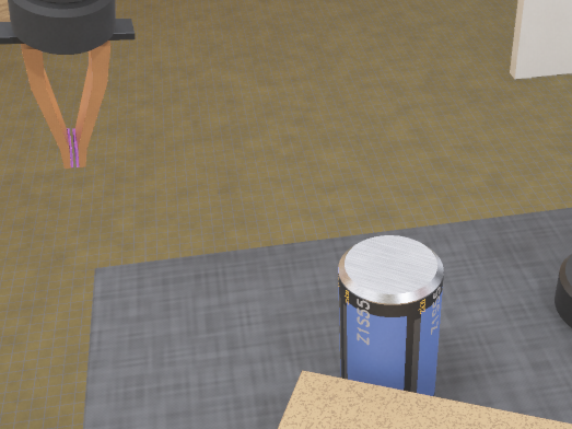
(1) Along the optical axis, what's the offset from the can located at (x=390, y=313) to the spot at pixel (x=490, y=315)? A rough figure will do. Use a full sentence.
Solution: The distance from the camera to the spot at pixel (x=490, y=315) exceeds that to the can located at (x=390, y=313) by 15 cm.
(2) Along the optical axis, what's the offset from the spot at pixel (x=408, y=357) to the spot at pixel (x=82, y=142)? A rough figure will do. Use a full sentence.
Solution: The distance from the camera to the spot at pixel (x=82, y=142) exceeds that to the spot at pixel (x=408, y=357) by 10 cm.
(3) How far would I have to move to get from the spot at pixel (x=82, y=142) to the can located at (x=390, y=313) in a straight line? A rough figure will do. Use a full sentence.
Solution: The distance separating the spot at pixel (x=82, y=142) and the can located at (x=390, y=313) is roughly 27 cm.
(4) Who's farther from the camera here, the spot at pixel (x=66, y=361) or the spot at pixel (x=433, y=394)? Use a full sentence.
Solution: In terms of distance to the camera, between the spot at pixel (x=66, y=361) and the spot at pixel (x=433, y=394) the larger belongs to the spot at pixel (x=66, y=361).
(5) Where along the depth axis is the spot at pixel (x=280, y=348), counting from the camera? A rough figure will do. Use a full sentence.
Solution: The range from the camera to the spot at pixel (x=280, y=348) is 64 cm.
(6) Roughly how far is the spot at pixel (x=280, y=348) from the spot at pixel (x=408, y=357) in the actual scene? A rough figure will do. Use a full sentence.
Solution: The spot at pixel (x=280, y=348) and the spot at pixel (x=408, y=357) are 14 cm apart.
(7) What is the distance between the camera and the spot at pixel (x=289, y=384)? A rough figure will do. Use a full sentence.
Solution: In this image, the depth of the spot at pixel (x=289, y=384) is roughly 61 cm.
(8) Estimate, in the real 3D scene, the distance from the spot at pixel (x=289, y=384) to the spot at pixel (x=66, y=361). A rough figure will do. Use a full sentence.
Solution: A string stretched from the spot at pixel (x=289, y=384) to the spot at pixel (x=66, y=361) would measure 111 cm.
